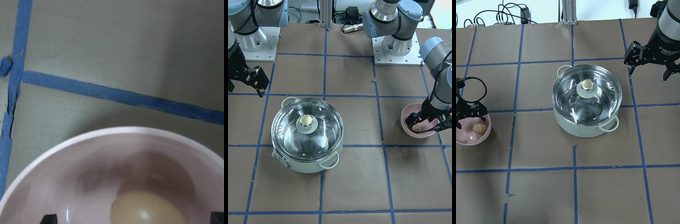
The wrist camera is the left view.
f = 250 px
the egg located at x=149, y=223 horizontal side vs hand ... Right
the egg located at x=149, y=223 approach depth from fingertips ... 0.3 in
